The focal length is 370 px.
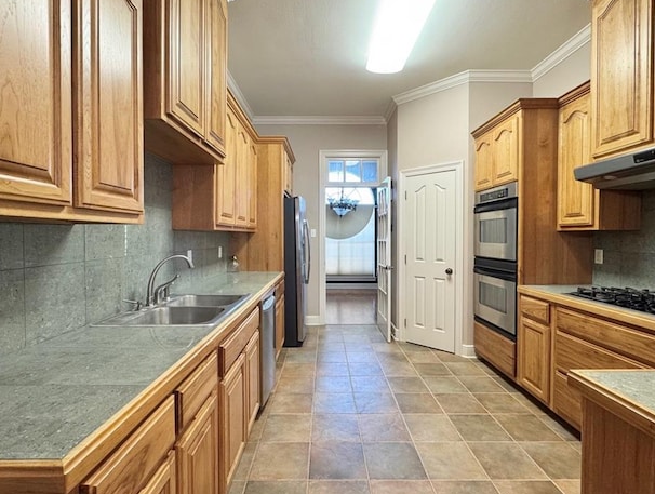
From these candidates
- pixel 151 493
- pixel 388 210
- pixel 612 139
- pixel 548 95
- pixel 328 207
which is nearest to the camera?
pixel 151 493

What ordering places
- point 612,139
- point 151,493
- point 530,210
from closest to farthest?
point 151,493 < point 612,139 < point 530,210

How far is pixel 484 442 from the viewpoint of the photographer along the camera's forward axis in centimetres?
230

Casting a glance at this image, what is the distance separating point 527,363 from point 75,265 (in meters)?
3.01

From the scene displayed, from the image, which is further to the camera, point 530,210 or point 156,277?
point 530,210

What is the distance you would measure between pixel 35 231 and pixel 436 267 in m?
3.60

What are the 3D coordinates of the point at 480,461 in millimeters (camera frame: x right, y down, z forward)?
(877, 1226, 2116)

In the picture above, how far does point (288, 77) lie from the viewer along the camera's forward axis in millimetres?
3855

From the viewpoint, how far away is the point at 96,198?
109 cm

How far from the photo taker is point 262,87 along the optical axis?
410cm

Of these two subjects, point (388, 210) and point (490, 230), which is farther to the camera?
point (388, 210)

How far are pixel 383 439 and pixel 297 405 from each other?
0.73 metres

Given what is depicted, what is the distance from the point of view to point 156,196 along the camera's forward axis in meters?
2.30

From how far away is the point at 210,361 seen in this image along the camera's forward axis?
146 cm

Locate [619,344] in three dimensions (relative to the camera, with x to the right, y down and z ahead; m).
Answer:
(1.58, 0.53, 1.99)

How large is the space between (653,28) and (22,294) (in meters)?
3.11

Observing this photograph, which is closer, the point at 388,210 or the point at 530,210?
the point at 530,210

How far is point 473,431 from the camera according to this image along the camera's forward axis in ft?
7.95

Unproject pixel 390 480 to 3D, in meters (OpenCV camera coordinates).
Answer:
(0.33, 1.23, 1.95)

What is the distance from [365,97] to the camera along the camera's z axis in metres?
4.41

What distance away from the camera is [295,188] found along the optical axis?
518 cm

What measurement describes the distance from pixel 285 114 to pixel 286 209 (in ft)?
5.35

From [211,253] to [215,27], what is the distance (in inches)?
76.9
